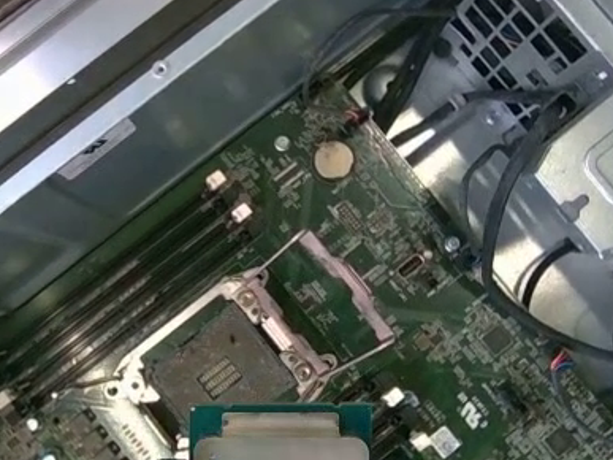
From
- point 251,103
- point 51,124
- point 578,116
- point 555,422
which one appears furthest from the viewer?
point 555,422

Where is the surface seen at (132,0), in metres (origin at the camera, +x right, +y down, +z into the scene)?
(-0.100, -0.131, 0.353)

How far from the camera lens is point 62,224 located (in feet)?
0.829

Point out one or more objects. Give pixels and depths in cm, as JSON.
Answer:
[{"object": "cpu cover", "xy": [342, 281], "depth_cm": 32.3}]

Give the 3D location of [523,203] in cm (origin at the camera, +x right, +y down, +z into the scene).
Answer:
(11.5, -1.4, 35.0)

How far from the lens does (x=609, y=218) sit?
25.2 cm

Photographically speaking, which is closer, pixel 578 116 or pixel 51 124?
pixel 51 124

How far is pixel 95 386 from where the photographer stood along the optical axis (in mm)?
307

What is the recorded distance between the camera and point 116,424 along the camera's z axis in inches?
12.03

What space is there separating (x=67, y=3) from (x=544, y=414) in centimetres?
33.9

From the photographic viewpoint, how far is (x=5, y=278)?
0.269m

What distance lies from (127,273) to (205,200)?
0.176ft

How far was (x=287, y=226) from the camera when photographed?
32.4 cm

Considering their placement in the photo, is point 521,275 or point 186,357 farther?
point 521,275

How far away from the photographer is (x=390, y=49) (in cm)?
35.4

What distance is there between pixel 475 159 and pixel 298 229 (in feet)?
0.347

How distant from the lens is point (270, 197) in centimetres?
32.5

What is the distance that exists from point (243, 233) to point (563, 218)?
5.64 inches
